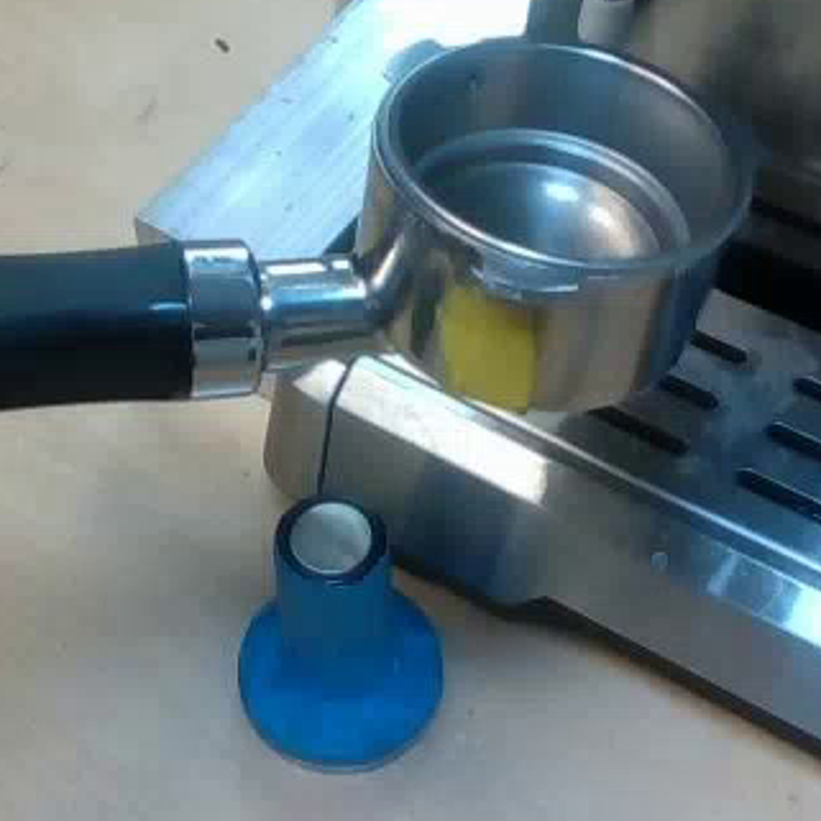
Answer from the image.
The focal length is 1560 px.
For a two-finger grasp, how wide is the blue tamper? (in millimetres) 48mm.
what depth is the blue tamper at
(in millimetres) 353mm.
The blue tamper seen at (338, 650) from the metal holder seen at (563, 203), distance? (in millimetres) 125mm.
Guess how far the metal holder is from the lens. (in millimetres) 274mm.
